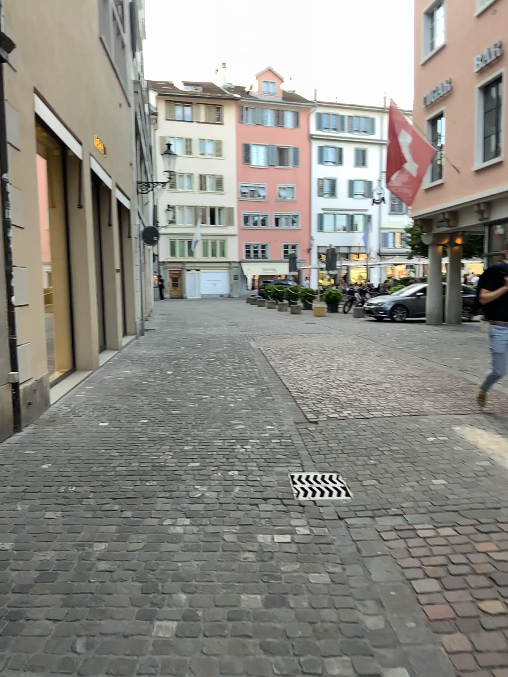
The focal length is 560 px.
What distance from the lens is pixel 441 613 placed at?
230 centimetres

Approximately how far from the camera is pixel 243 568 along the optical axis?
8.74ft

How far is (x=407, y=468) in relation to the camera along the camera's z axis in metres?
4.08

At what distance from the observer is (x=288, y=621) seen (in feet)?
7.40

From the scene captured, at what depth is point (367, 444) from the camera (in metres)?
4.67

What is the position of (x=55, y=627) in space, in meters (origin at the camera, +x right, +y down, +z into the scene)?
(-0.77, 1.15, 2.19)

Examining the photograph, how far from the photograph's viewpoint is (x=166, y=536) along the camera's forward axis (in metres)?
2.97

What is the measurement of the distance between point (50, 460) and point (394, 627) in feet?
9.43

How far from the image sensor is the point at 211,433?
4.96m

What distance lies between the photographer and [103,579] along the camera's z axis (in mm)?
2531

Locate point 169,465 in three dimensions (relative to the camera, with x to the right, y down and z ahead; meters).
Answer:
(-0.61, 0.98, 4.11)

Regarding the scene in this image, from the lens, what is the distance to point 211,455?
4.39 metres

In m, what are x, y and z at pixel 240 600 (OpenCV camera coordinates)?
(-0.05, 1.14, 2.39)

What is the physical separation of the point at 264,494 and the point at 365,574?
1084 millimetres

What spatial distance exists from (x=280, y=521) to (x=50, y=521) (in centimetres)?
129
